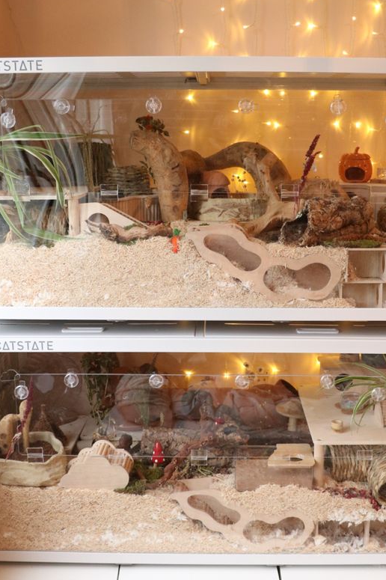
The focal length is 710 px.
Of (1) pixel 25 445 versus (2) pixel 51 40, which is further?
(2) pixel 51 40

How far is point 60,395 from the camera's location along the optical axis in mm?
1796

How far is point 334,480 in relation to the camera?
181cm

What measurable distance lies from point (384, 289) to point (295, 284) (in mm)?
213

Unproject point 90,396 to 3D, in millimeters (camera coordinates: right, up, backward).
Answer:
(-262, -271, -1795)

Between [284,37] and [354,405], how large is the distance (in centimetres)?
116

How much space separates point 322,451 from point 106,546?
619 mm

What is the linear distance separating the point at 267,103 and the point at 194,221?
1.04ft

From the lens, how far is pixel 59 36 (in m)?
2.22

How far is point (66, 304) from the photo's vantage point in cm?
172

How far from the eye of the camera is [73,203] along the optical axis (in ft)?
5.50

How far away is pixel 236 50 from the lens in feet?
7.29

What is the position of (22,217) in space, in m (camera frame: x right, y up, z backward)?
(-0.40, 0.17, -1.70)

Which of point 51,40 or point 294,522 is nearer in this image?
point 294,522

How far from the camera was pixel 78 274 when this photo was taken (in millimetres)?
1708

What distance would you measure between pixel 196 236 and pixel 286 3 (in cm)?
95

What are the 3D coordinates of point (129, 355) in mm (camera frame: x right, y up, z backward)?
(-158, -165, -1761)

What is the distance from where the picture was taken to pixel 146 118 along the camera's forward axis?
1666 mm

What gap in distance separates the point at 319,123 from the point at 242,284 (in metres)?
0.41

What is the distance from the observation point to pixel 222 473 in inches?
71.7
